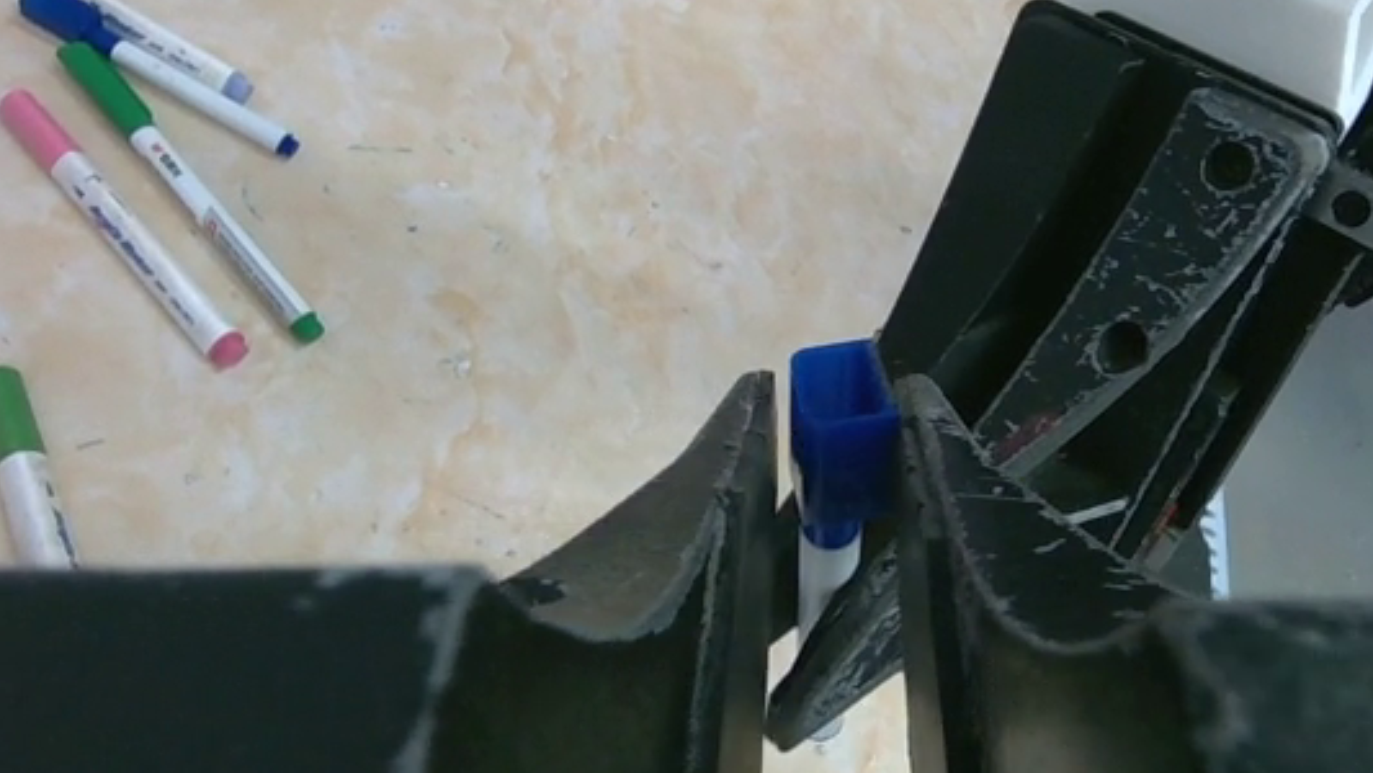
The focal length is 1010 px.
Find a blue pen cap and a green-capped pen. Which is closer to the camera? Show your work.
Blue pen cap: at (846, 418), depth ≈ 13.0 cm
Green-capped pen: at (83, 63), depth ≈ 36.6 cm
Compare the depths: 13.0 < 36.6
Closer to the camera: blue pen cap
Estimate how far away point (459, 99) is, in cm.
44.6
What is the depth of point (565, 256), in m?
0.435
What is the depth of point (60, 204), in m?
0.348
